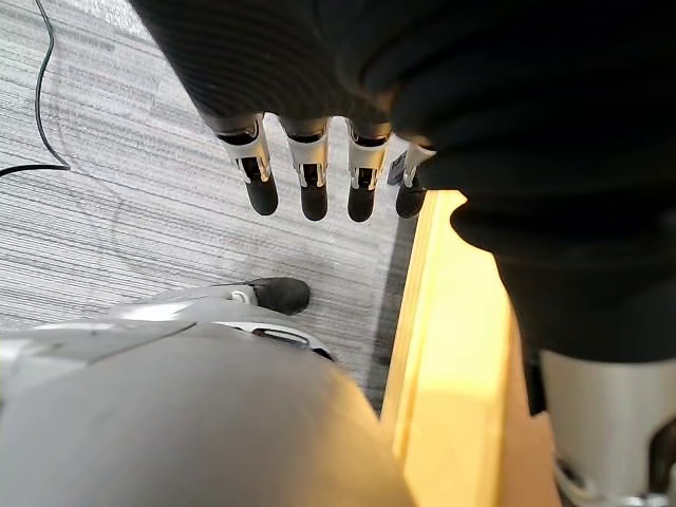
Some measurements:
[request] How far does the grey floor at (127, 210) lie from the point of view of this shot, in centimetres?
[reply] 52.8 centimetres
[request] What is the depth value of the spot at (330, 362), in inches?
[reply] 5.5 inches
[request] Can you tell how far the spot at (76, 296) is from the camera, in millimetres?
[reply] 495 millimetres
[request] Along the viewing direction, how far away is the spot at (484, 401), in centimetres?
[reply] 43.3 centimetres
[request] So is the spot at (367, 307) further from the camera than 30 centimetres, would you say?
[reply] yes
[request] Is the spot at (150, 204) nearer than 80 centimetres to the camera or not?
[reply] yes
